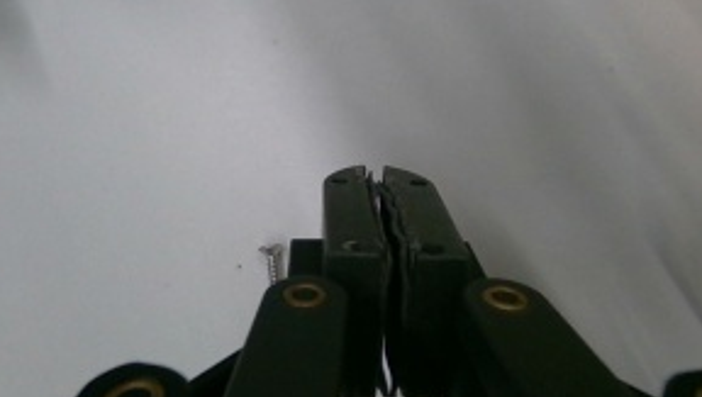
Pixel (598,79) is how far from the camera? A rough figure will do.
6 inches
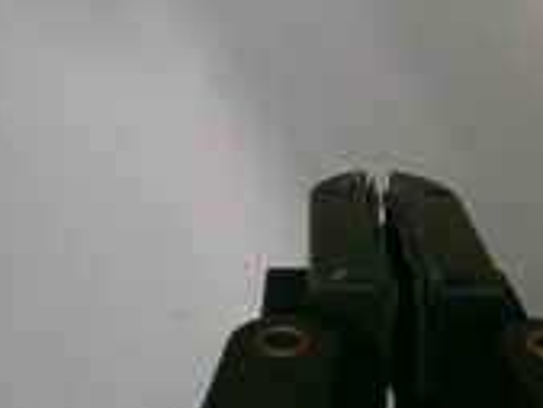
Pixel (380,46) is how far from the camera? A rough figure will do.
9 inches
